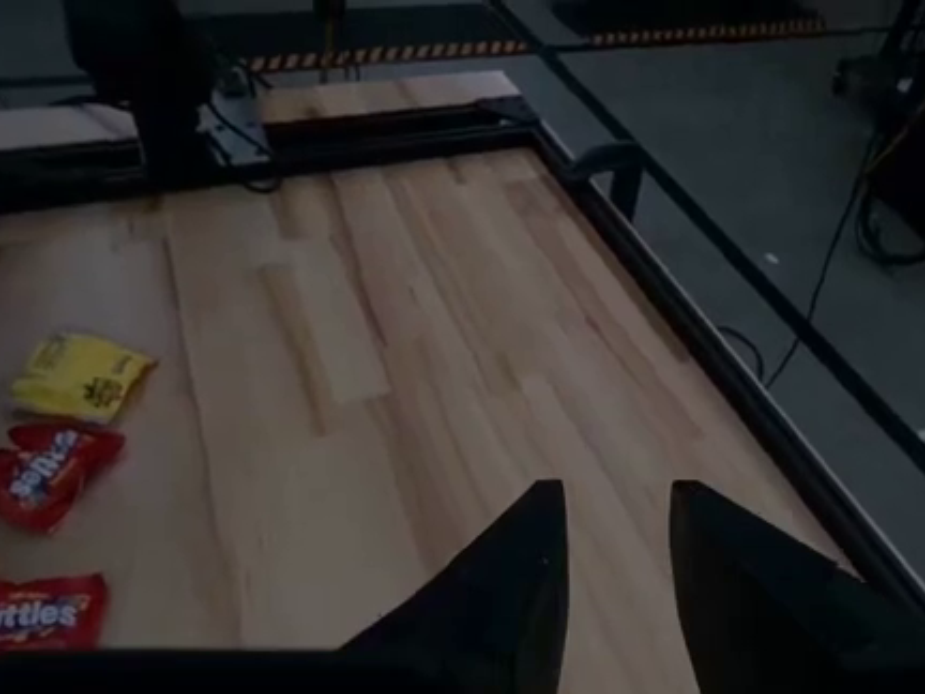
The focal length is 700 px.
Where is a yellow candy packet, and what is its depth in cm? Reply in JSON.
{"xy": [84, 373], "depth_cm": 48.7}
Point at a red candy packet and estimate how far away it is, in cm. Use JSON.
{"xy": [31, 478], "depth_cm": 42.7}
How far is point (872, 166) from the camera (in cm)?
243.3
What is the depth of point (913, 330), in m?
2.024
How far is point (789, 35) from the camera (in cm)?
340.3
